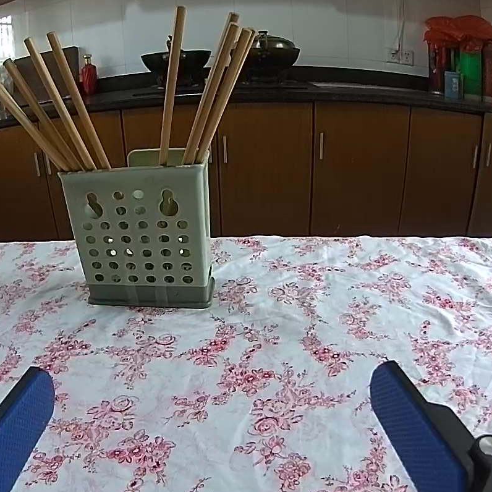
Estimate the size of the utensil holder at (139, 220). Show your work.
Physical size ≈ 15.2 cm
Opposite edges: (132, 151), (140, 305)
Size in the image = sqrt((140 - 132)^2 + (305 - 151)^2) = 154 px
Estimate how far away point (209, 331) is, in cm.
33.5
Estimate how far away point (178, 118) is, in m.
1.39
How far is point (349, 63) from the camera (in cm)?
171.7
